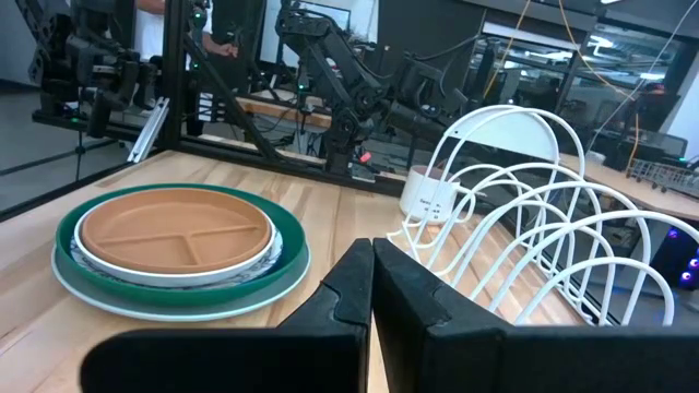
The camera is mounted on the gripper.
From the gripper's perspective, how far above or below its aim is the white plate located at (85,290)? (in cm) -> 12.2 cm down
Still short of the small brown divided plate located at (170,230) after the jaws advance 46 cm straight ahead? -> No
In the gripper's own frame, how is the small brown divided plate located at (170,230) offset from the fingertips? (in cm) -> 21.1 cm to the left, 12.4 cm down, 26.5 cm forward
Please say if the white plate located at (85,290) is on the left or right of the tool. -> Left
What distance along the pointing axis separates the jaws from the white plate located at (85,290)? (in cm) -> Around 14.8 cm
